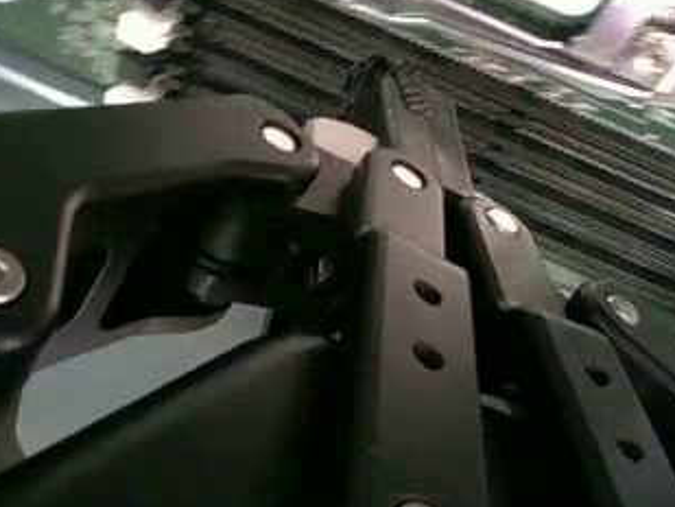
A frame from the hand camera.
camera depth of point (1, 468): 73 mm
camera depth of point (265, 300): 116 mm
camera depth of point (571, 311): 126 mm
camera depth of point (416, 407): 79 mm
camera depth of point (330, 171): 124 mm
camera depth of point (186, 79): 194 mm
